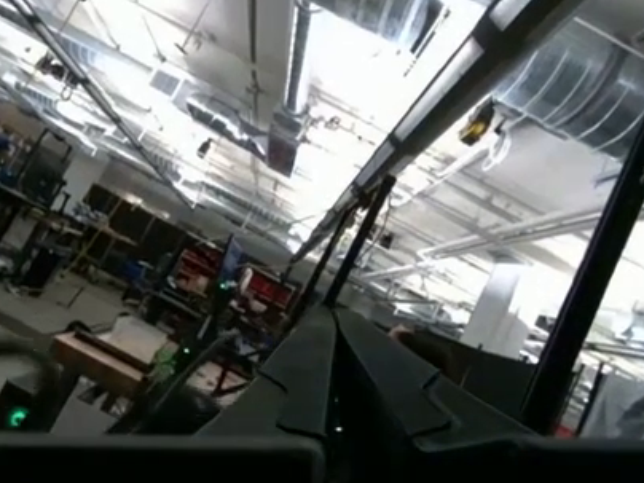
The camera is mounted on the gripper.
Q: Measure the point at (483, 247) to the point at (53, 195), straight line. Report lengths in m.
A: 4.42
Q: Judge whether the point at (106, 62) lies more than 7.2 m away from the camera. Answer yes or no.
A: no
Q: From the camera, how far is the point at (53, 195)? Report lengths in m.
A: 5.22
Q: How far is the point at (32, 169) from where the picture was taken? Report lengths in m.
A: 5.18
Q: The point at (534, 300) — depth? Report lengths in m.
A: 4.90
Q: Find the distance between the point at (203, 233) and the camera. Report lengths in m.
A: 5.59
